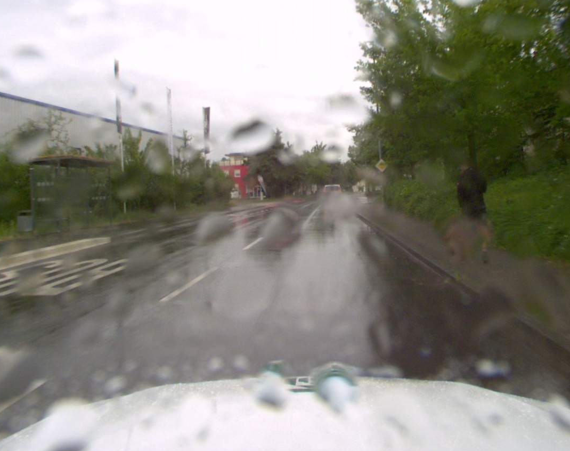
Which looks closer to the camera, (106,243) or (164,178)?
(106,243)

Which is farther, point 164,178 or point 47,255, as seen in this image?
point 164,178

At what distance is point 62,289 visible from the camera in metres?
8.34

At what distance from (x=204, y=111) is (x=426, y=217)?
24341mm

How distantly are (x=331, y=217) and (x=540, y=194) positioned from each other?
42.2 meters

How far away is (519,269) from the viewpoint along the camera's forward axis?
311 inches

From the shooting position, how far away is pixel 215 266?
405 inches

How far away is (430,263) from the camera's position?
30.6 feet

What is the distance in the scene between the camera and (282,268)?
981 cm

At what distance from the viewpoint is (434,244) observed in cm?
1192

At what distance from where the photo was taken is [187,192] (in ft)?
111

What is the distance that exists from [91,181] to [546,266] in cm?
1769

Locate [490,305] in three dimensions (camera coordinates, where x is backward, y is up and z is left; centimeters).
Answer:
(-651, -97, -259)

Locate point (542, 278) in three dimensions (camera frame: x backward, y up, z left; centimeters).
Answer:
(-715, -71, -359)

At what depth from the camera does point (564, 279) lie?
7065mm

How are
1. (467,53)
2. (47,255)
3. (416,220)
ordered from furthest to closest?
1. (416,220)
2. (47,255)
3. (467,53)

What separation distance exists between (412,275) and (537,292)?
253 centimetres

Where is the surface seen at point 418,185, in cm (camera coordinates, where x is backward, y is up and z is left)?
(-2337, 187, -619)

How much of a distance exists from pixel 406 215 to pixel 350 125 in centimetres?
1098

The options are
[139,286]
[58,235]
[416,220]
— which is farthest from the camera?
[416,220]

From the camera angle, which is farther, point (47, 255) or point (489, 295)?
point (47, 255)

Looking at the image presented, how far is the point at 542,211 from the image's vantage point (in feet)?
32.4

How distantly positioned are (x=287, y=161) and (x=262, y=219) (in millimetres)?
12368
